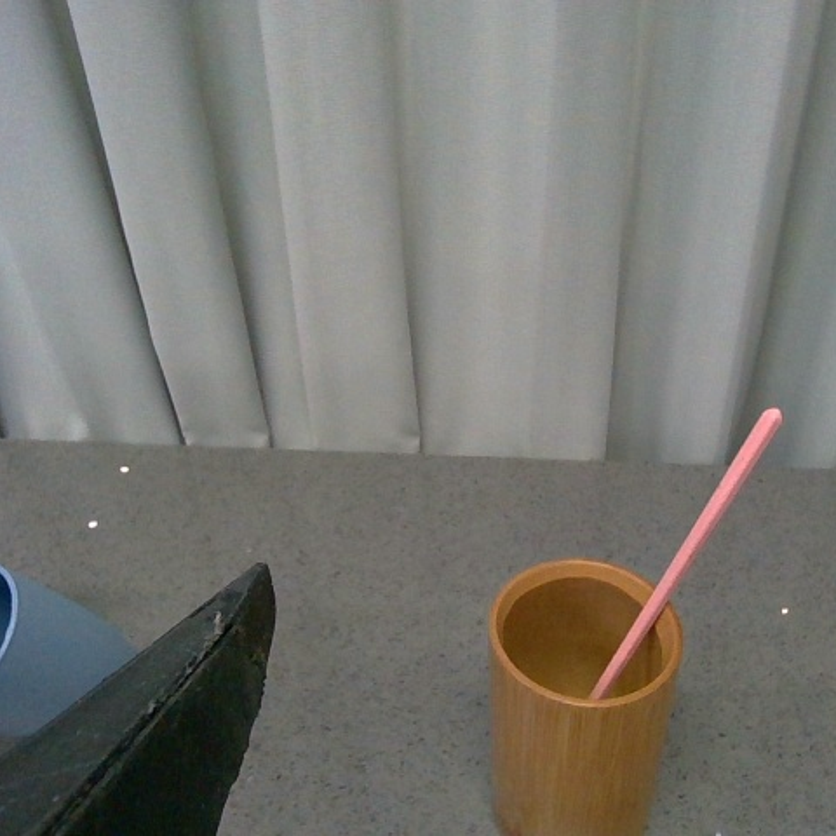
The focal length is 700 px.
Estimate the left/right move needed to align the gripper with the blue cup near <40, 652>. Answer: 22.7 cm left, roughly.
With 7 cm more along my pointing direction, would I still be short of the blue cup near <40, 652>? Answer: Yes
